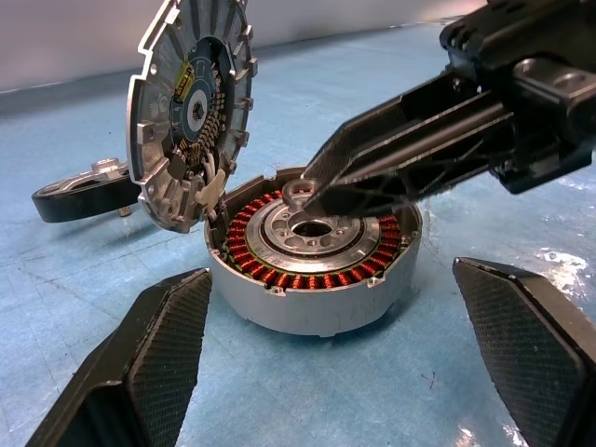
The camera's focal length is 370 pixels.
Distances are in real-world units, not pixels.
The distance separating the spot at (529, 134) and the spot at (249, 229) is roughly 11.1 centimetres.
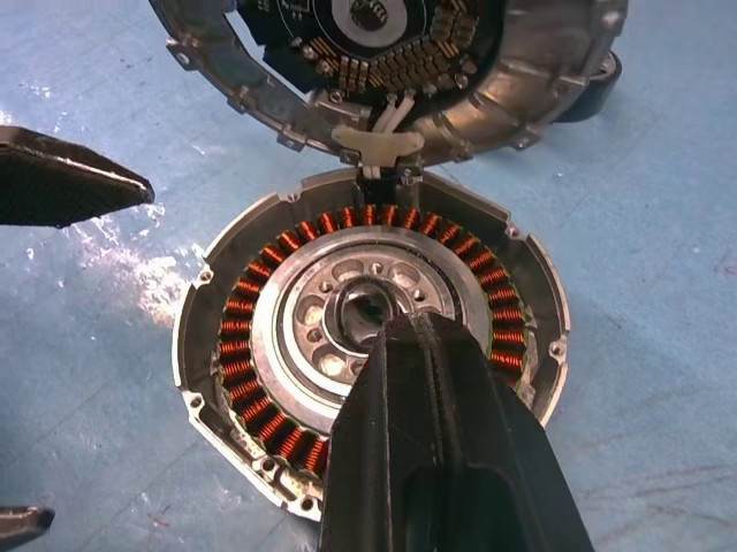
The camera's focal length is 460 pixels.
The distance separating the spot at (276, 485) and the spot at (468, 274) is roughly 7.1 centimetres.
